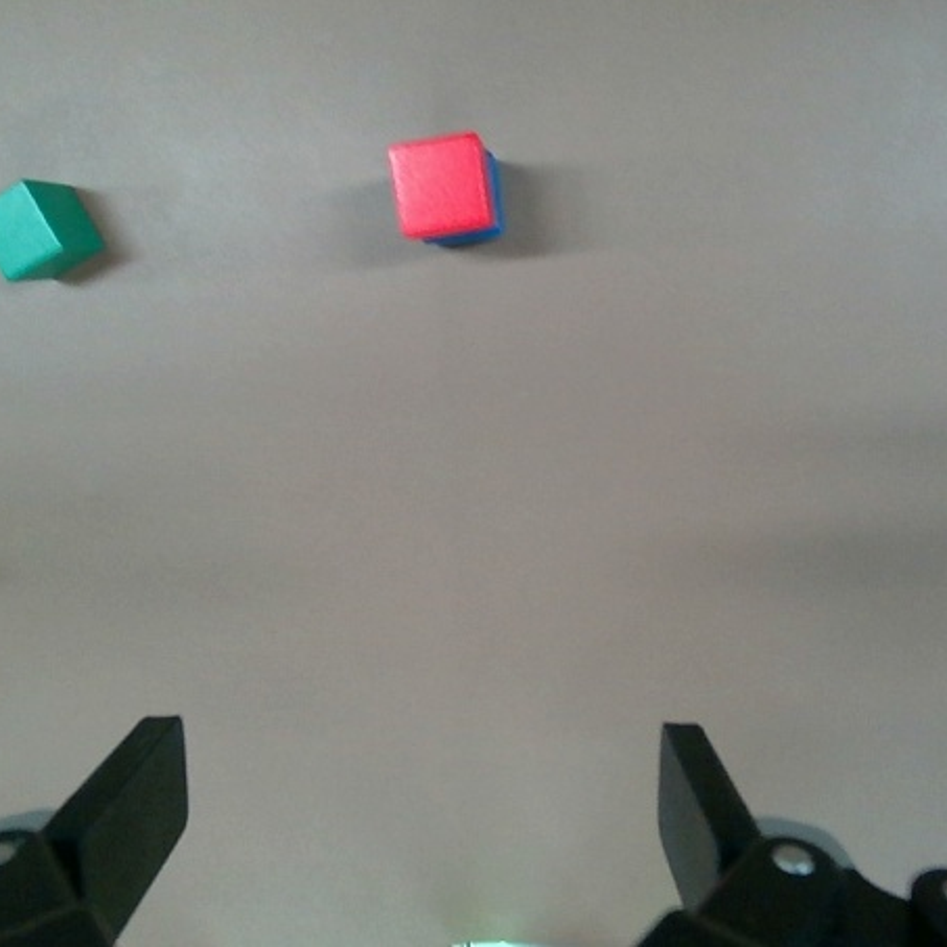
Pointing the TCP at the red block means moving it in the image up.
